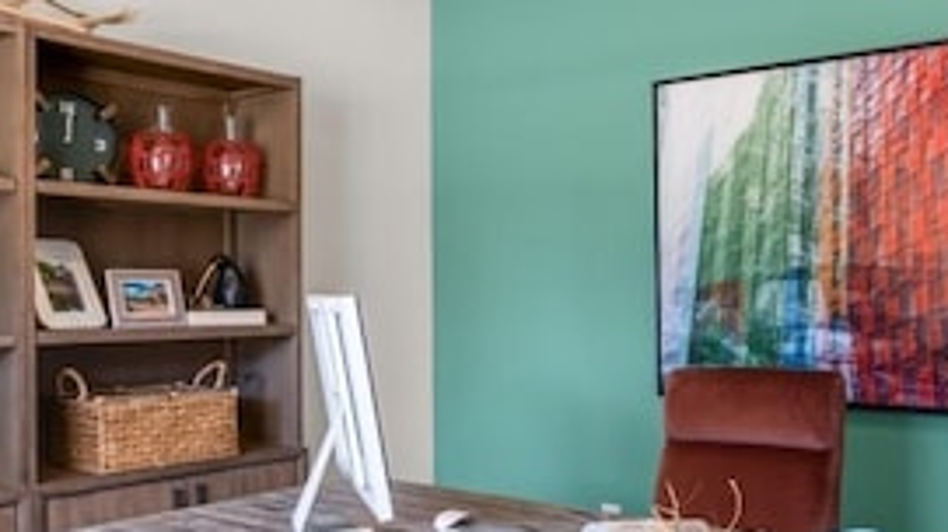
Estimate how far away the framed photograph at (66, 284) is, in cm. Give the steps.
Edge pixels: (69, 239), (69, 330)
Actual size ~ 23.5 cm
Size in pixels = 330 - 239 = 91 px
Focal length ~ 1000 px
Depth = focal length * actual size / size in pixels = 1000 * 23.5 / 91 = 258.2 cm
